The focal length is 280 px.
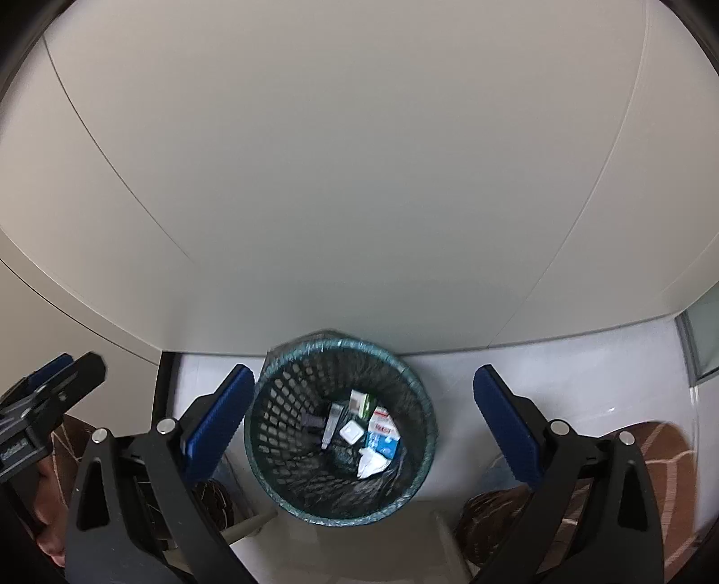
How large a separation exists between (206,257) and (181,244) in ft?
0.103

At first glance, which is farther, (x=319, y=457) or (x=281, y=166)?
(x=319, y=457)

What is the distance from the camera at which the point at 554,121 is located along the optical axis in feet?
0.394

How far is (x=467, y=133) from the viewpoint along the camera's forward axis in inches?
5.54

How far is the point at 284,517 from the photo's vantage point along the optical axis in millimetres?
484

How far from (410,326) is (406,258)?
164 millimetres

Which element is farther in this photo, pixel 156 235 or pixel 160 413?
pixel 160 413

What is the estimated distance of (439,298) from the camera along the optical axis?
329 millimetres

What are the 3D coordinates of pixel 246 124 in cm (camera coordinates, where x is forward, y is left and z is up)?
(13.4, 7.3, 10.2)

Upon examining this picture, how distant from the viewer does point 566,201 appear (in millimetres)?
178

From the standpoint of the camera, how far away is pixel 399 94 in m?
0.122

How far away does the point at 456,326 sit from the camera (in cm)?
40.8

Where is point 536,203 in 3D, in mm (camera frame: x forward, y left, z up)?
(186, -137, 72)

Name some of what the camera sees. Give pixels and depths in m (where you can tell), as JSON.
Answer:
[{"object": "crumpled white paper", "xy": [371, 463], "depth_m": 0.485}, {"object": "dark mesh waste basket", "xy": [288, 360]}, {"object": "grey tube", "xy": [331, 422], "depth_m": 0.572}, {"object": "blue-and-white milk carton", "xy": [382, 438], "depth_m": 0.486}, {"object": "green-white box", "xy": [362, 402], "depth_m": 0.493}]

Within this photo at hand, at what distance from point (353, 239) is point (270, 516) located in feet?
2.090

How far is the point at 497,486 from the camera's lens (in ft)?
1.401

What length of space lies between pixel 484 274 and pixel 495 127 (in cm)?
17.5

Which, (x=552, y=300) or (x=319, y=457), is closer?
(x=552, y=300)
